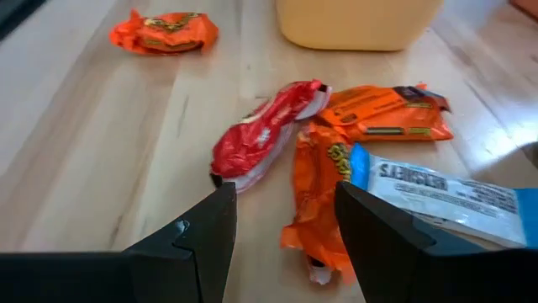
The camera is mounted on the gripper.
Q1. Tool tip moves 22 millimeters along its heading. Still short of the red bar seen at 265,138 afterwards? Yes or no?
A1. yes

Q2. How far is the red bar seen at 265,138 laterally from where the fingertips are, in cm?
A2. left by 1.2

